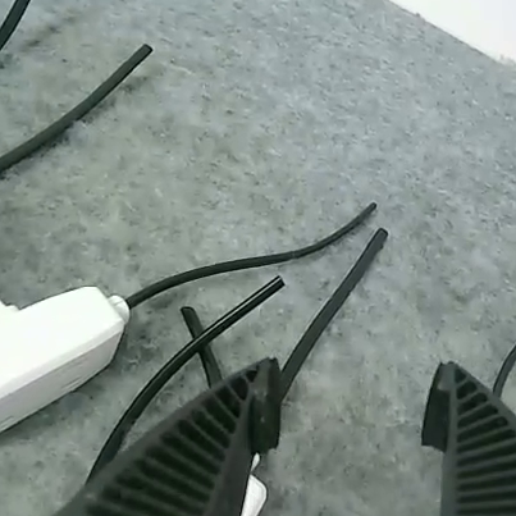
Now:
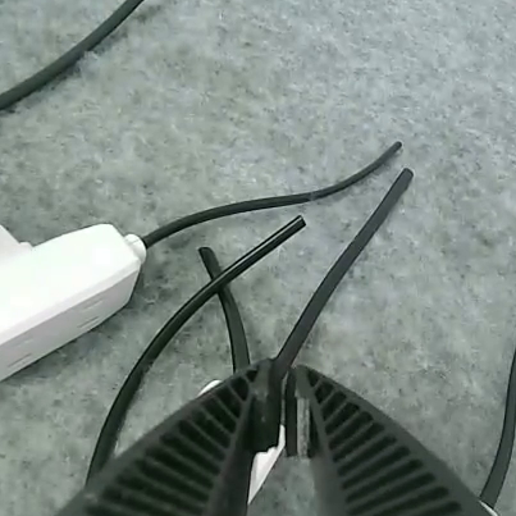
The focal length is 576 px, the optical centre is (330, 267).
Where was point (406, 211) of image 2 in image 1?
[382, 270]
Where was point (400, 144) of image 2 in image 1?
[375, 204]
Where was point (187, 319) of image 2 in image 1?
[169, 378]
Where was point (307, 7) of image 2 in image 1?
[287, 77]
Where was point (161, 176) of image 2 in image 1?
[145, 238]
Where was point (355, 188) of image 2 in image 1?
[332, 248]
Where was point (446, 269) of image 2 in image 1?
[421, 325]
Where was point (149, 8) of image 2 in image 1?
[136, 79]
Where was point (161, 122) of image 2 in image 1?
[146, 186]
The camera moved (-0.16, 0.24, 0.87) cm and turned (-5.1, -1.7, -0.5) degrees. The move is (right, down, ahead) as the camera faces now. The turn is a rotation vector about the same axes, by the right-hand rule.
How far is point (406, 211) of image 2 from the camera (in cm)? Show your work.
Match in image 1: (382, 270)
Lens distortion: small
With the camera's turn undone = (382, 270) rotated by (5.1, 1.7, 0.5) degrees = (400, 219)
Disparity in y = 219 - 211 = 8 px, too small to triangulate
Depth ≈ 25.4 cm
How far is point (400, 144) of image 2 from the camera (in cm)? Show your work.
Match in image 1: (375, 204)
Lens distortion: small
With the camera's turn undone = (375, 204) rotated by (5.1, 1.7, 0.5) degrees = (394, 152)
Disparity in y = 152 - 144 = 8 px, too small to triangulate
Depth ≈ 27.4 cm
